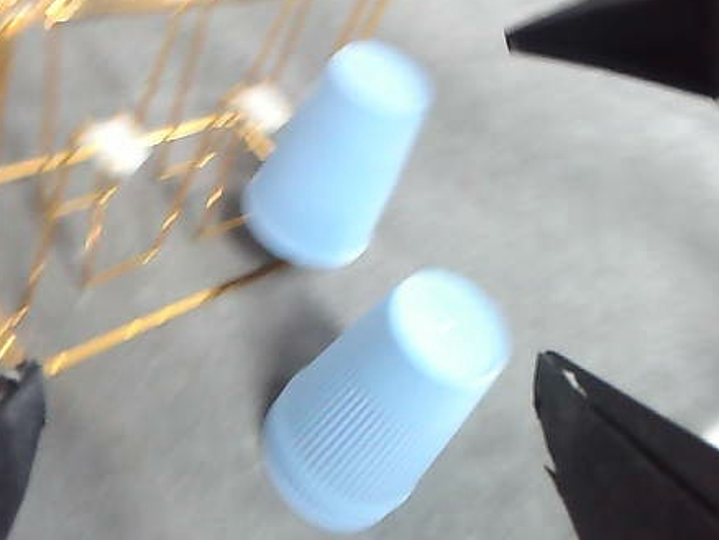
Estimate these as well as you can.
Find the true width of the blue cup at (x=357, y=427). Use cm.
6.8 cm
